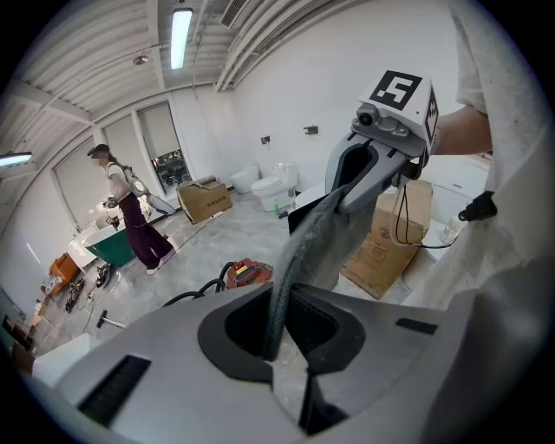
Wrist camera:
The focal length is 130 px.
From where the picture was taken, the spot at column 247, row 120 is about 8.0 feet away.
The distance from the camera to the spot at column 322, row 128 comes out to 4.6 feet.
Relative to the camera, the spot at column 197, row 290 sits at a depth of 3.3 feet.
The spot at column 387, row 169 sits 0.4 feet from the camera.
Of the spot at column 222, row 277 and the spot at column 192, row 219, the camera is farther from the spot at column 192, row 219.
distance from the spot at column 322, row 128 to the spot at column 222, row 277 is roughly 6.5 feet
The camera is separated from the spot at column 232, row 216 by 6.9 feet.
